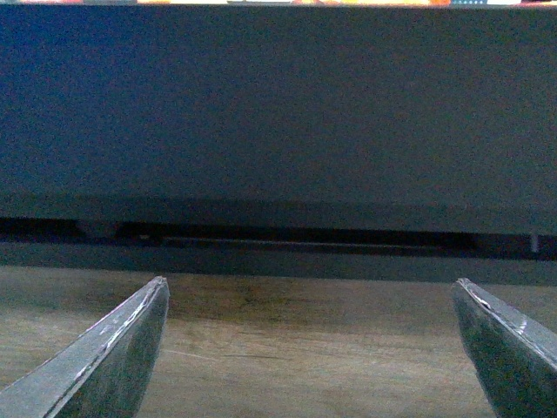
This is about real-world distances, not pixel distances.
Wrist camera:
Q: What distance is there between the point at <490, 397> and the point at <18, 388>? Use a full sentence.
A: From the point at <490, 397> to the point at <18, 388> it is 10.3 cm.
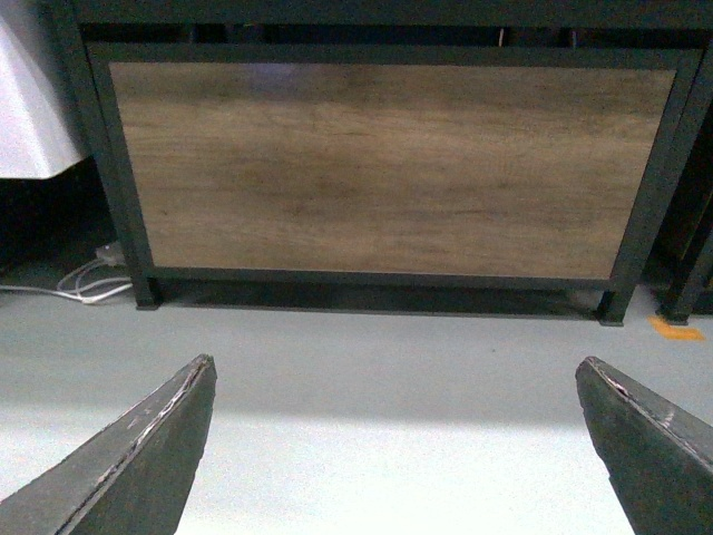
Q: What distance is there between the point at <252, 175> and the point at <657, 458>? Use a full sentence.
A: From the point at <252, 175> to the point at <657, 458> it is 80.4 cm.
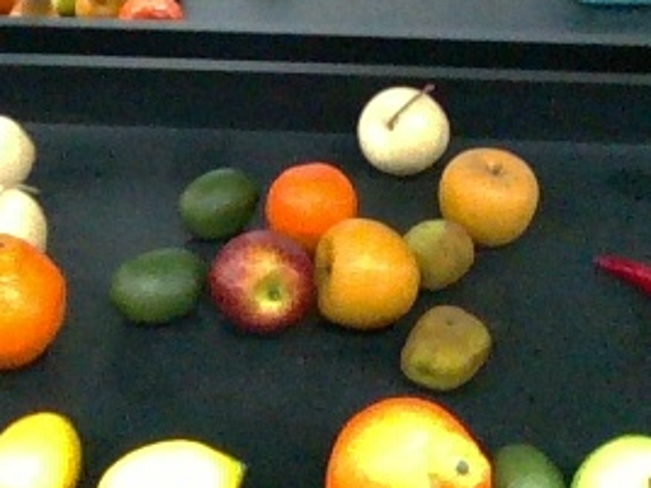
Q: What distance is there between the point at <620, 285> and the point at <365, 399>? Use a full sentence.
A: From the point at <620, 285> to the point at <365, 399> it is 27.8 cm.
